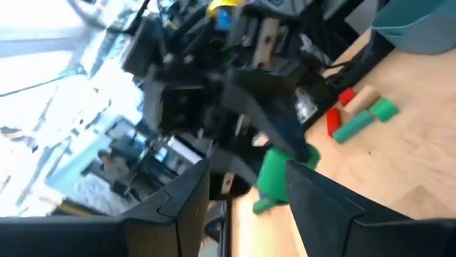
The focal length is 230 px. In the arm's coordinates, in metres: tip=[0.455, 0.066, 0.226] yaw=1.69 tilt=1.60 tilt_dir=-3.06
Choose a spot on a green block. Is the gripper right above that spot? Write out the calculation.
Green block: at (363, 118)
Where the gripper would land: below the picture
Error right in the picture ≈ 0.101 m
Error up in the picture ≈ 0.292 m
Picture right, in the arm's axes = (cos(yaw), sin(yaw)) = (cos(1.69), sin(1.69)) = (-0.119, 0.993)
Picture up, in the arm's axes = (-sin(yaw), cos(yaw)) = (-0.993, -0.119)
Move = error right × picture right + error up × picture up = 0.101 × (-0.119, 0.993) + 0.292 × (-0.993, -0.119) = (-0.302, 0.066) m
Target = tip + move = (0.455, 0.066) + (-0.302, 0.066) = (0.153, 0.132) m
Length of the move = √((-0.302)² + 0.066²) = 0.309 m
Lined up (within 0.02 m)? 0.309 ≥ 0.02, so no
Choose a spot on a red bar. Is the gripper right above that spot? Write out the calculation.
Red bar: at (333, 114)
Where the gripper would land: below the picture
Error right in the picture ≈ 0.081 m
Error up in the picture ≈ 0.372 m
Picture right, in the arm's axes = (cos(yaw), sin(yaw)) = (cos(1.69), sin(1.69)) = (-0.119, 0.993)
Picture up, in the arm's axes = (-sin(yaw), cos(yaw)) = (-0.993, -0.119)
Move = error right × picture right + error up × picture up = 0.081 × (-0.119, 0.993) + 0.372 × (-0.993, -0.119) = (-0.379, 0.036) m
Target = tip + move = (0.455, 0.066) + (-0.379, 0.036) = (0.076, 0.102) m
Length of the move = √((-0.379)² + 0.036²) = 0.381 m
Lined up (within 0.02 m)? 0.381 ≥ 0.02, so no
